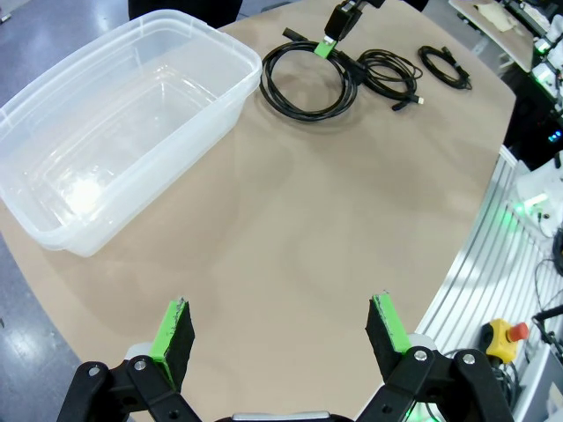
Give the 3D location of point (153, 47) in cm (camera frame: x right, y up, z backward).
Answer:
(-19.6, 25.2, -41.9)

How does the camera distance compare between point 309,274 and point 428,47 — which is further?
point 428,47

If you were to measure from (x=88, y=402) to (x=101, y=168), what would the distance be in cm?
37.0

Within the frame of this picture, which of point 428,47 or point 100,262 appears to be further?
point 428,47

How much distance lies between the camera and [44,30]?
1.614m

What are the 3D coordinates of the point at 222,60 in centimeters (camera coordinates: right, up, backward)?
(-8.0, 20.5, -39.6)

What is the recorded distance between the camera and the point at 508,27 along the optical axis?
1.406 m

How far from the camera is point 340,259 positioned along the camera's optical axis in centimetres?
40.7

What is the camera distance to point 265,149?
1.482 ft

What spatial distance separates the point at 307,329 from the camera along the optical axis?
0.359 metres

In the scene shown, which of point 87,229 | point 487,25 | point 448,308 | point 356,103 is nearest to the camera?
point 87,229

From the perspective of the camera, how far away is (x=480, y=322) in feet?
1.904

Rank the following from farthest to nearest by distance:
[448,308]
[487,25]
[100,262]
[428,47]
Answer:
[487,25], [428,47], [448,308], [100,262]

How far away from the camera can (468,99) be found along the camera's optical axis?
2.170ft

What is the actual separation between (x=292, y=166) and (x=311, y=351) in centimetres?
25.0

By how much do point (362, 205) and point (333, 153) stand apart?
9.2 cm

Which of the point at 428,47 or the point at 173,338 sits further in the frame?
the point at 428,47

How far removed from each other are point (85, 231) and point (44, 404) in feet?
3.998

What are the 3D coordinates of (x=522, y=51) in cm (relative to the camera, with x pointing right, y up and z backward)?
(143.1, 95.8, -133.6)

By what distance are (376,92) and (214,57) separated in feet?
1.058

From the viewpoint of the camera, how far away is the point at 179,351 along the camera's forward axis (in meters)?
0.109

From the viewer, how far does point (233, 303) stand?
1.158ft

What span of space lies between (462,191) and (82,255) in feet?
1.977
